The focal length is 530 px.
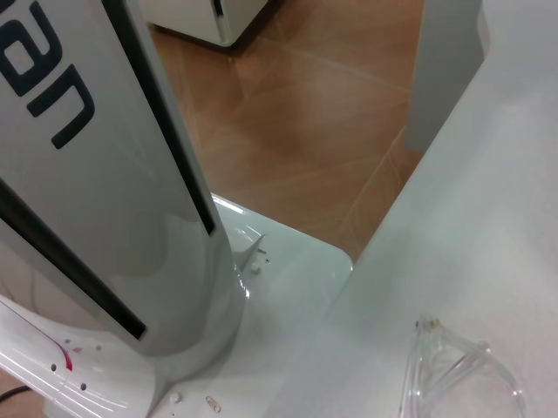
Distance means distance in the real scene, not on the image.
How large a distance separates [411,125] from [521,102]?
715mm

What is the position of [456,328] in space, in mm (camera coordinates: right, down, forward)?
(78, 54, 242)

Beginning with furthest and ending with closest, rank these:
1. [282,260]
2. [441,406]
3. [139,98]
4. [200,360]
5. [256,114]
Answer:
[256,114] > [282,260] > [200,360] > [139,98] > [441,406]

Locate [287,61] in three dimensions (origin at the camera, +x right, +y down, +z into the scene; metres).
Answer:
(0.006, -0.351, 1.237)

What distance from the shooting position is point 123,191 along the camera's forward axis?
1.529 feet

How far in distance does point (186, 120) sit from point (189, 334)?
650 millimetres

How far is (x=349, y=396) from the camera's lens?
0.23m

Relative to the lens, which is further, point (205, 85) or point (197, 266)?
point (205, 85)

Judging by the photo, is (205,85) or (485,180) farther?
(205,85)

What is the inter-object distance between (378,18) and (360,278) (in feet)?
3.78

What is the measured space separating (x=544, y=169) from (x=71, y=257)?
1.184ft

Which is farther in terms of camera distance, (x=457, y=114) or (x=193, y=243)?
(x=193, y=243)

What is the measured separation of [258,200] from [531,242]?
2.724 feet

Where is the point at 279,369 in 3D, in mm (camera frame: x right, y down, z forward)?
(-7, 213, 710)

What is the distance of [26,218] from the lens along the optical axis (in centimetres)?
38.7

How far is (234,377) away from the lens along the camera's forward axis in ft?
2.32

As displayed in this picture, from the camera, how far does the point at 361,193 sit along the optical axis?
3.450ft

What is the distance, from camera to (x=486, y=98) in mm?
302

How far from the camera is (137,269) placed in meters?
0.53

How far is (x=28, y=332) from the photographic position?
737 millimetres

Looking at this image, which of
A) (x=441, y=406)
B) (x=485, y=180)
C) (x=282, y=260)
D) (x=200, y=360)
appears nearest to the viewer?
(x=441, y=406)

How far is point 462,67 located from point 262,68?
0.54 metres

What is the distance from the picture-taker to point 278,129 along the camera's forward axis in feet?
3.76
